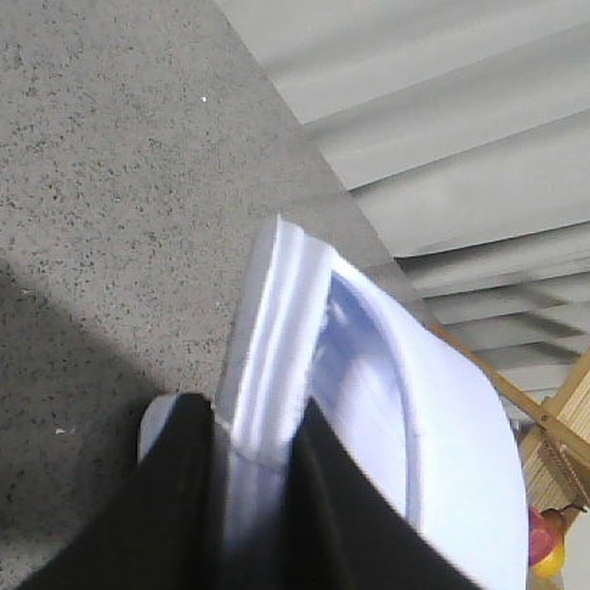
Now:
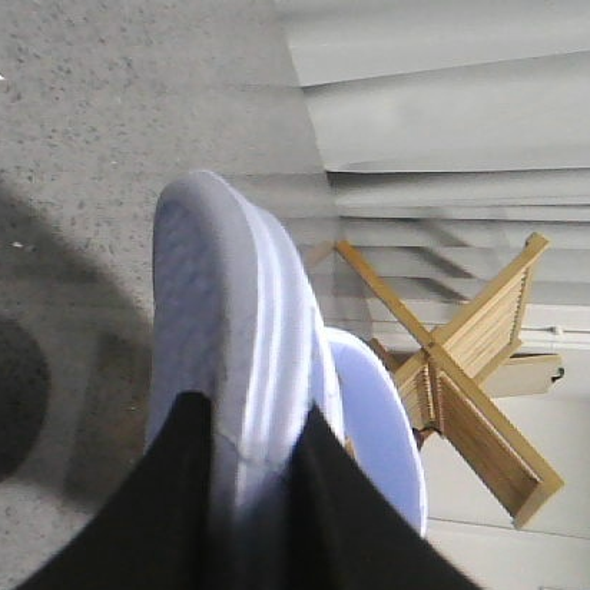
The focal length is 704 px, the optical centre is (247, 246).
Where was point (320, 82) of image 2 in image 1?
[364, 183]
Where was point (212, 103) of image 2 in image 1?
[248, 239]
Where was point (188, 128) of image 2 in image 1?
[225, 270]
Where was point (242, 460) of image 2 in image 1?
moved
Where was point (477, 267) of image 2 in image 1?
[586, 321]
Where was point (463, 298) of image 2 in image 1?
[580, 357]
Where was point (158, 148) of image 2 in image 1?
[196, 298]
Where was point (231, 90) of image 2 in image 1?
[267, 221]
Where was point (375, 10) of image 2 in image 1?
[399, 109]
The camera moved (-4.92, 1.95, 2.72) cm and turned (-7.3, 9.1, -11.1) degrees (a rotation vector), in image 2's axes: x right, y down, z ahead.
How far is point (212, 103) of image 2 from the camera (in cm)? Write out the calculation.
Match in image 1: (248, 239)
Lens distortion: small
With the camera's turn undone = (248, 239) rotated by (7.3, -9.1, 11.1) degrees = (145, 138)
Disparity in x = 145 - 212 = -67 px
Pixels from centre = 145 - 247 = -102 px
Depth = (focal length * move right - pixels from centre * move ahead) / disparity = (704 * (-4.92) - (-102) * 2.72) / (-67) = (-3463.68 - (-277.44)) / (-67) = -3186.24 / (-67) = 47.6 cm
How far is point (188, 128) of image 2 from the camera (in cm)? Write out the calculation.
Match in image 1: (225, 270)
Lens distortion: small
With the camera's turn undone = (225, 270) rotated by (7.3, -9.1, 11.1) degrees = (116, 164)
Disparity in x = 116 - 188 = -72 px
Pixels from centre = 116 - 247 = -131 px
Depth = (focal length * move right - pixels from centre * move ahead) / disparity = (704 * (-4.92) - (-131) * 2.72) / (-72) = (-3463.68 - (-356.32)) / (-72) = -3107.36 / (-72) = 43.2 cm
